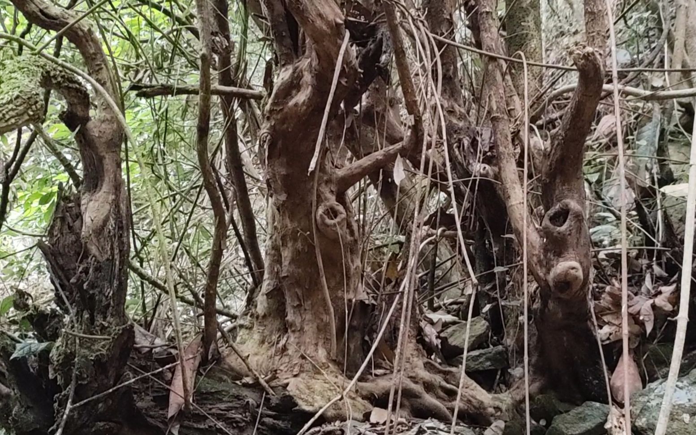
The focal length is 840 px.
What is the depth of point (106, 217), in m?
1.928
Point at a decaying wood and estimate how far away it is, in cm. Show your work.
Location: (192, 91)
Opposite edges: (128, 88), (263, 92)
Size in the image = √((263 − 128)² + (92 − 88)²) = 135 px
Actual size ≈ 36.6 cm
Depth = focal length × actual size / size in the image = 840 × 36.6 / 135 = 227.7 cm
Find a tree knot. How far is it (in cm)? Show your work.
Location: (562, 220)
Opposite edges: (546, 237), (577, 204)
Size in the image = √((577 − 546)² + (237 − 204)²) = 45 px
Actual size ≈ 10.4 cm
Depth = focal length × actual size / size in the image = 840 × 10.4 / 45 = 194.1 cm
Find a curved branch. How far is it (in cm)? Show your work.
Location: (573, 132)
Opposite edges: (548, 208), (594, 50)
Size in the image = √((594 − 548)² + (208 − 50)²) = 165 px
Actual size ≈ 36.6 cm
Depth = focal length × actual size / size in the image = 840 × 36.6 / 165 = 186.3 cm
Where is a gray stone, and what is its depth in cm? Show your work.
Location: (484, 359)
Opposite edges: (450, 363), (507, 356)
Size in the image = √((507 − 450)² + (363 − 356)²) = 57 px
Actual size ≈ 16.6 cm
Depth = focal length × actual size / size in the image = 840 × 16.6 / 57 = 244.6 cm
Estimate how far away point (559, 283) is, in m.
1.909
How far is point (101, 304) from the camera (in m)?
1.903
